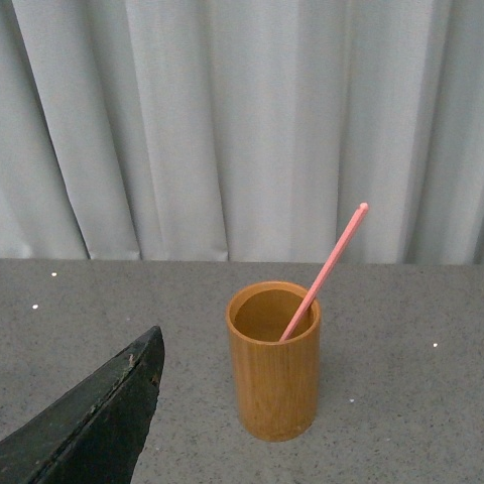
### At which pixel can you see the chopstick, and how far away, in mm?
(325, 269), 342 mm

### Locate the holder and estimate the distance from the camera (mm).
(273, 362), 325 mm

